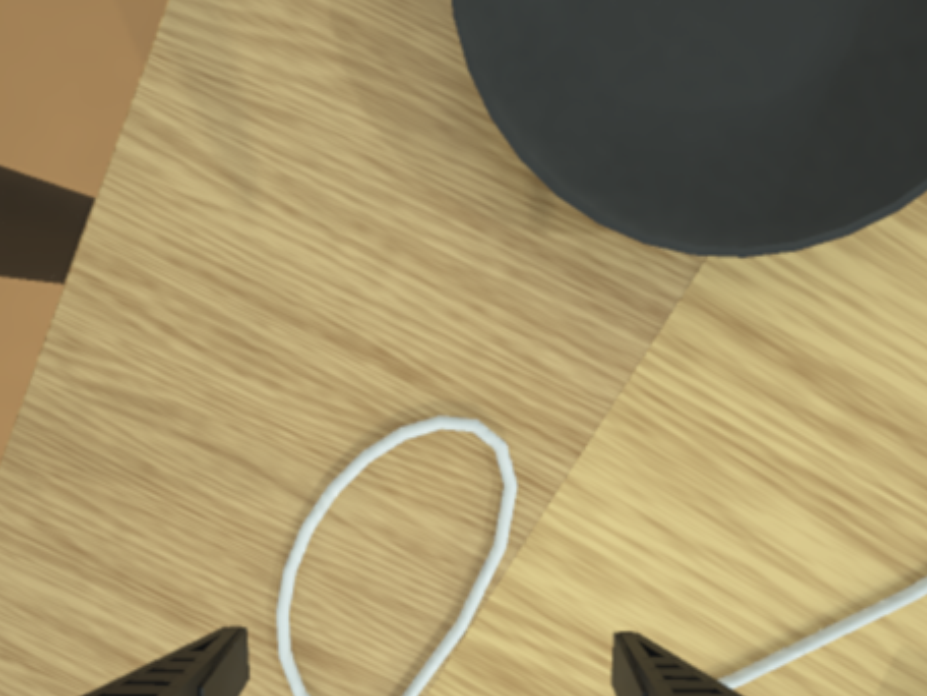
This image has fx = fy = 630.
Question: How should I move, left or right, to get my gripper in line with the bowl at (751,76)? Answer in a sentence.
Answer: To bring the tool in line with the bowl at (751,76), nudge it right.

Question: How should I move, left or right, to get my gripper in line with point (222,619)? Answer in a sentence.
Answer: To bring the tool in line with point (222,619), nudge it left.

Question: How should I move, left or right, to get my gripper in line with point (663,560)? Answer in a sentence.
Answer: To bring the tool in line with point (663,560), nudge it right.

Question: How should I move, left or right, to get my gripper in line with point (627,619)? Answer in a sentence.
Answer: To bring the tool in line with point (627,619), nudge it right.

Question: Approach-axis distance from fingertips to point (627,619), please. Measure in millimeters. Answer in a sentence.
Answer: Counting only the direction the gripper points, point (627,619) is ahead of the jaw tips by 84 millimeters.

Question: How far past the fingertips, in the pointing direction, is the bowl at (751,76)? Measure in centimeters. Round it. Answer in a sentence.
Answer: The fingertips would come level with the bowl at (751,76) after a forward move of 8 centimeters.

